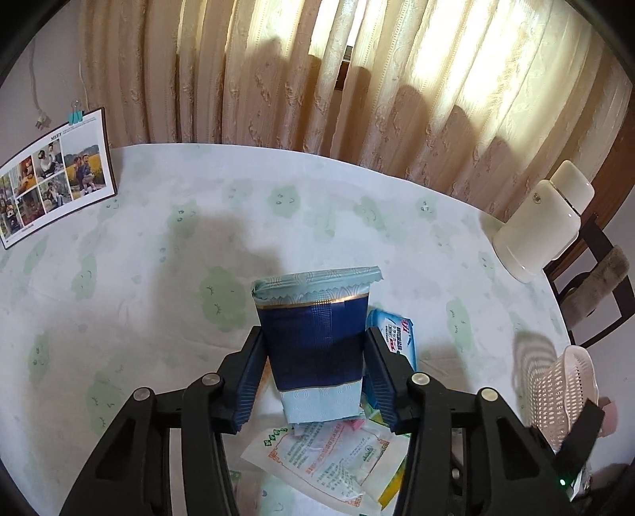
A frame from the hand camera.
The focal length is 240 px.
In terms of depth, which comes first from the camera: the blue packet at 397,334 or the white packet at 330,461?
white packet
what depth is point 466,298 at
Use cm.
28.8
What's the distance from my viewpoint to point 160,96 in cm?
53.6
Would you say point 499,189 or point 422,274 is farther from the camera?
point 499,189
Which is the more distant of point 159,204 and point 274,72?
point 274,72
